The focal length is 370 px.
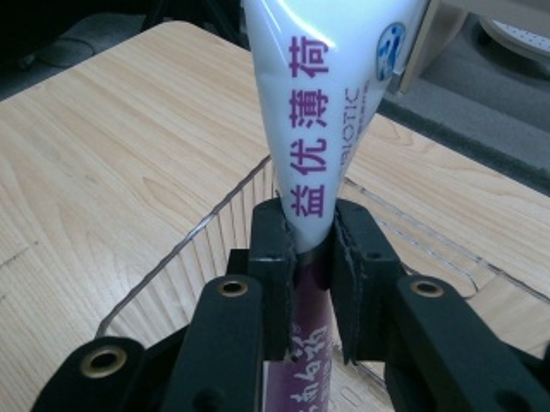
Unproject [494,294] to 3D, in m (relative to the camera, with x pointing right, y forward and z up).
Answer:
(0.068, 0.115, -0.027)

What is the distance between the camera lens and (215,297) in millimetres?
68

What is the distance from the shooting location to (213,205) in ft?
0.86

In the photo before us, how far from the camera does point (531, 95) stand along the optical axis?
1358mm

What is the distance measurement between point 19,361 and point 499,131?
55.00 inches

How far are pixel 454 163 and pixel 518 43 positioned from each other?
1444mm

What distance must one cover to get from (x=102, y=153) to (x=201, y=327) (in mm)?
261

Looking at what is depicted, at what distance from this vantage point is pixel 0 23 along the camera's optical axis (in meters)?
1.13

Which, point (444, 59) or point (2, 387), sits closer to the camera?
point (2, 387)

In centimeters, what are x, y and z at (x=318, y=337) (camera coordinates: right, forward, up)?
(1.1, 9.6, -3.4)

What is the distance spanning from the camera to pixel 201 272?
135 millimetres

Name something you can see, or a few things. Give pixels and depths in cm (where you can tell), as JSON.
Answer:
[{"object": "clear plastic tray", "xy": [193, 249]}, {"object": "white tube", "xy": [315, 110], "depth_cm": 7.5}]

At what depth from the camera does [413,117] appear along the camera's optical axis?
4.107ft

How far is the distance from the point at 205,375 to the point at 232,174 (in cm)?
23.3

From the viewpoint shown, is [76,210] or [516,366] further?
[76,210]

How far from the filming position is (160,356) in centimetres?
6.6

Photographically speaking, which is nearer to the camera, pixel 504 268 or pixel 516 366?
pixel 516 366

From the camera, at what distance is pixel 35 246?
0.765 ft
